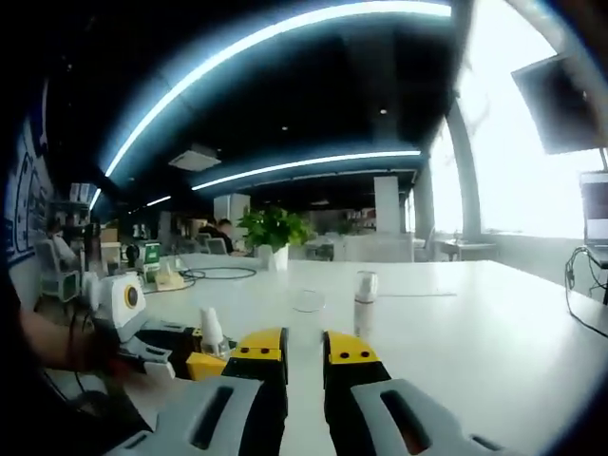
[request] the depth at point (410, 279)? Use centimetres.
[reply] The camera is 70.6 cm from point (410, 279).
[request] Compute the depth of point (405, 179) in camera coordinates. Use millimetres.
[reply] Roughly 5344 mm.
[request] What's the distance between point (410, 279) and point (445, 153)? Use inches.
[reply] Roughly 124.8 in.
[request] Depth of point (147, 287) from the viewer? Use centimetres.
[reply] Depth: 52.0 cm.
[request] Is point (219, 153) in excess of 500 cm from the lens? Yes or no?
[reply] no
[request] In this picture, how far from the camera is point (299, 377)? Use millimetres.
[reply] I'd say 212 mm.
